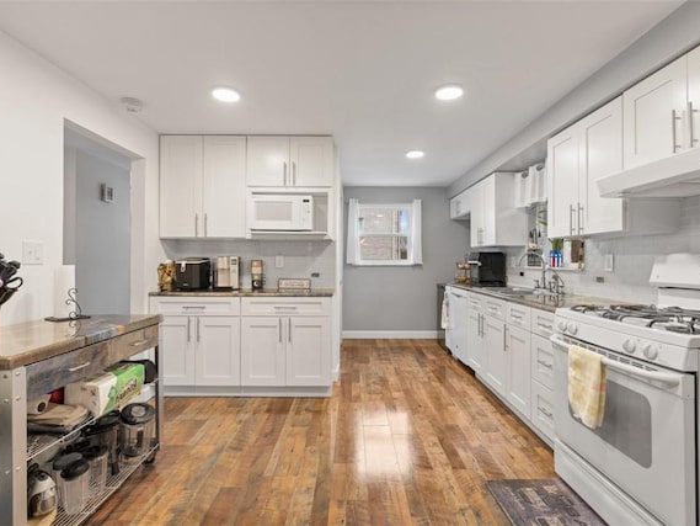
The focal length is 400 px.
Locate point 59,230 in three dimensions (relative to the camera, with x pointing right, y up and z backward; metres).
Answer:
(-1.72, 0.19, -2.39)

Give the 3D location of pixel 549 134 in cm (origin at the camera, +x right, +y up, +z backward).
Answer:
(150, 96, -300)

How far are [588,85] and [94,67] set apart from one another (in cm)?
299

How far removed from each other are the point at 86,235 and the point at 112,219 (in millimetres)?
492

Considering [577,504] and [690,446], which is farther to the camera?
[577,504]

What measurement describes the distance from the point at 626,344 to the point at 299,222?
2638 millimetres

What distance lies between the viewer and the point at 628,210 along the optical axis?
88.8 inches

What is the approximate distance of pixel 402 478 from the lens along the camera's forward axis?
84.8 inches

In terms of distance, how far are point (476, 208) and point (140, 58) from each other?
12.2 feet

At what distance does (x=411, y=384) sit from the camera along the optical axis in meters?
3.82

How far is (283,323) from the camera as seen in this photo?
11.3 ft

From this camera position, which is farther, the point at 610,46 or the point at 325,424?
the point at 325,424

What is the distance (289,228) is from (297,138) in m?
0.83

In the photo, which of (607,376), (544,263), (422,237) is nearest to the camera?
(607,376)

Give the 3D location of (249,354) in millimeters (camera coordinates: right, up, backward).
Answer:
(-871, -788, -3475)

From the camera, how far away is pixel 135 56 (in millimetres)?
2244

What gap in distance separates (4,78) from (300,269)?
2.50m

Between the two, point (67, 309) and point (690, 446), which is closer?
point (690, 446)

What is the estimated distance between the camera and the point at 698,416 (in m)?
1.38

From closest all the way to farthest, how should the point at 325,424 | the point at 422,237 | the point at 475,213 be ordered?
the point at 325,424 < the point at 475,213 < the point at 422,237

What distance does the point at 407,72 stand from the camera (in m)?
2.39

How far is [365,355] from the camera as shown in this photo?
16.5ft

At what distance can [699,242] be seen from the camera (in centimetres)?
215
